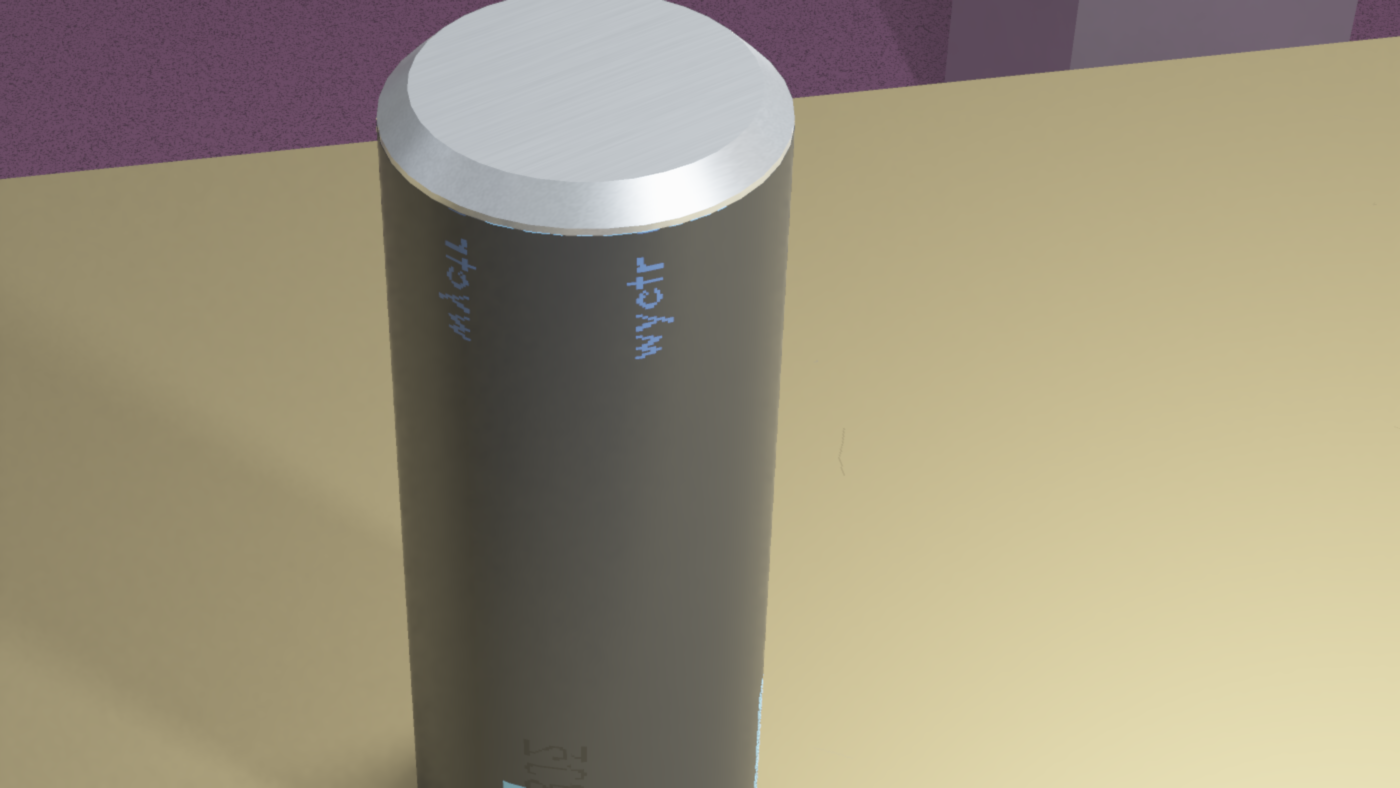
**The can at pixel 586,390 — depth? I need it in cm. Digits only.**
32.6

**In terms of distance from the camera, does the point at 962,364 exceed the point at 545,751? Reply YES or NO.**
YES

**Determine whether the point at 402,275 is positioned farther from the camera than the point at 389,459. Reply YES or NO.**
NO

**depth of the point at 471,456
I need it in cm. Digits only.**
33.8

